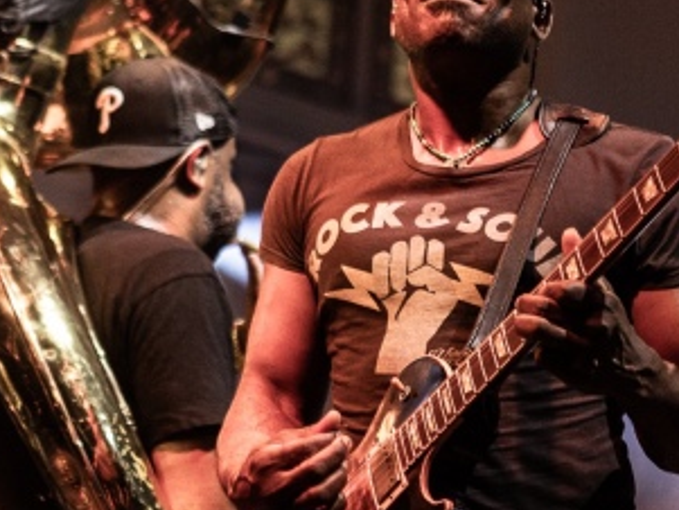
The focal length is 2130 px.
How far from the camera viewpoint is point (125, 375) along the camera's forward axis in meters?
3.47

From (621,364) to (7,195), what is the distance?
1.64 meters

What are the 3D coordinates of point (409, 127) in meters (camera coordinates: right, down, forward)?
(0.09, -0.17, 2.77)

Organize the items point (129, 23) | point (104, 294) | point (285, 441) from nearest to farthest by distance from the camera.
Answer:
point (285, 441) → point (104, 294) → point (129, 23)

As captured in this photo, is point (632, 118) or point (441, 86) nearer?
point (441, 86)

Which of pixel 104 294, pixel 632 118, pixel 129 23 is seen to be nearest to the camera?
pixel 104 294

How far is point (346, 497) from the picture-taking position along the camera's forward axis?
96.6 inches

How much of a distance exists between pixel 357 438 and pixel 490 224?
30 cm

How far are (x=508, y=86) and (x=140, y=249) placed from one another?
3.20ft

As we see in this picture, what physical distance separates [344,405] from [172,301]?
2.66ft

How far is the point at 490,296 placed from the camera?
247 centimetres

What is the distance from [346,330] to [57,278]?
0.99 m

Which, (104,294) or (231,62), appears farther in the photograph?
(231,62)

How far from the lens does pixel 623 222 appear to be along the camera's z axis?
2.32 meters

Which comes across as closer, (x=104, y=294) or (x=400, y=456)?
(x=400, y=456)

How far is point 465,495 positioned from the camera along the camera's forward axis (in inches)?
95.5

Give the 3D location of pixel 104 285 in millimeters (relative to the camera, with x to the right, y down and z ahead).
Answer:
(-381, 49, 3504)

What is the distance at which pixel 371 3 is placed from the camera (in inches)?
379

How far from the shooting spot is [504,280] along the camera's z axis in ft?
8.13

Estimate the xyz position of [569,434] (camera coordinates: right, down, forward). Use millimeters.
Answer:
(269, 210, 2487)

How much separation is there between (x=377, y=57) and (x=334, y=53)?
0.20 meters

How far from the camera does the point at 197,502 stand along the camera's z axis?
3.33m

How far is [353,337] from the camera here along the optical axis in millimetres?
2636
